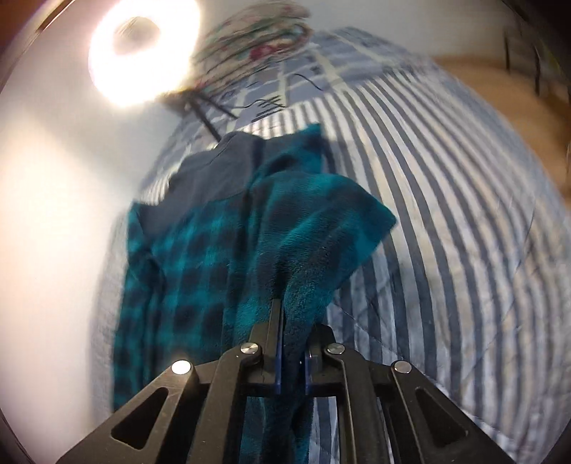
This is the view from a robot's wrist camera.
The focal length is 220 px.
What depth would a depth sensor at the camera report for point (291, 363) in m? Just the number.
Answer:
0.092
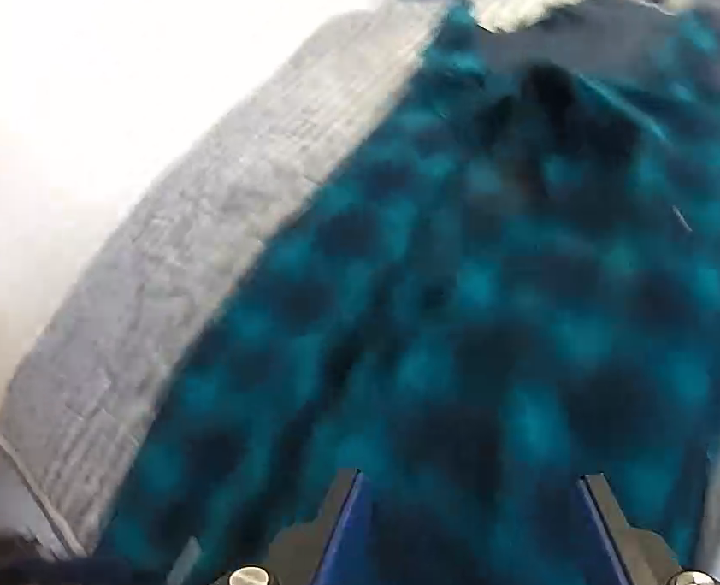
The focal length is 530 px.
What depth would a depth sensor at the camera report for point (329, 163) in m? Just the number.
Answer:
0.461
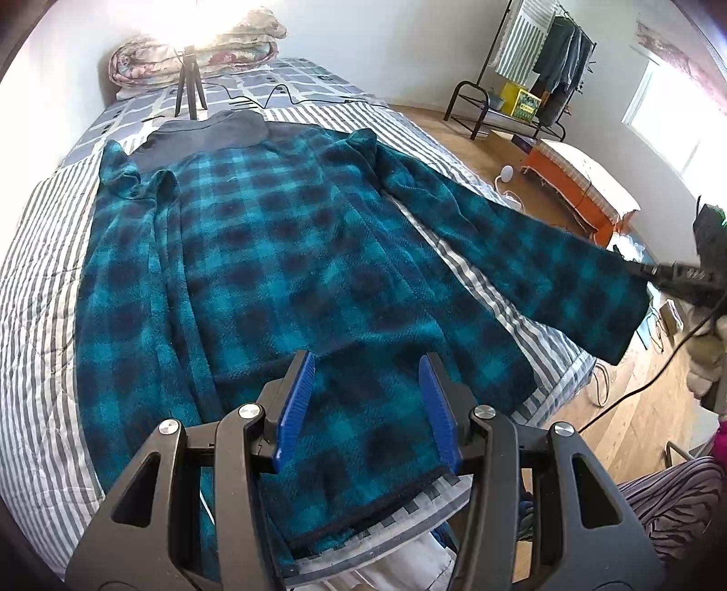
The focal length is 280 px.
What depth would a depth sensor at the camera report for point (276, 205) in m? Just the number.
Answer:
0.328
